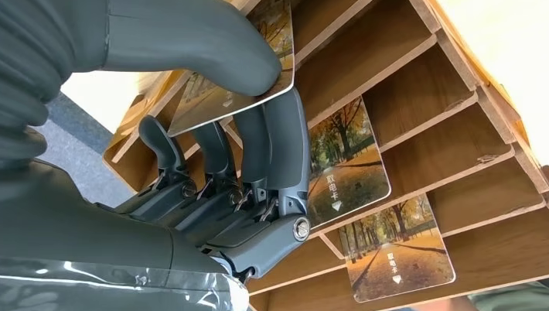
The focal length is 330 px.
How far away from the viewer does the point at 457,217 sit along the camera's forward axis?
0.548 feet

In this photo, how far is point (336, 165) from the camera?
0.158 m

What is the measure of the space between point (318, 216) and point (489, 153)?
0.271ft

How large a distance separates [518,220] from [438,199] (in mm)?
40

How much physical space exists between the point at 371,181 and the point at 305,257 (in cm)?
8.7

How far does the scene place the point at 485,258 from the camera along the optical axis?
0.558ft

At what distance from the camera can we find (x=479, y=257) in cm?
17.3

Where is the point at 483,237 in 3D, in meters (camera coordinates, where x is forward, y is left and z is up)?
(0.176, -0.113, -0.044)

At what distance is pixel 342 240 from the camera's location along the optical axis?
0.188 m

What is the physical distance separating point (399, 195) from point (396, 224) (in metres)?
0.017

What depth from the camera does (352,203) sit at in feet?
0.487

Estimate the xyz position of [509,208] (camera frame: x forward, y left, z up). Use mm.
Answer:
(153, -111, -25)

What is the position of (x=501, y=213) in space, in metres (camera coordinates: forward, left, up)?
(0.155, -0.108, -0.027)

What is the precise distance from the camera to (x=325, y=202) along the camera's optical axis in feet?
0.520

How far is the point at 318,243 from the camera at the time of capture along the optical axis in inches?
8.20

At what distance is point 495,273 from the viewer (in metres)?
0.164

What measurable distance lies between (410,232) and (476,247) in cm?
4.2
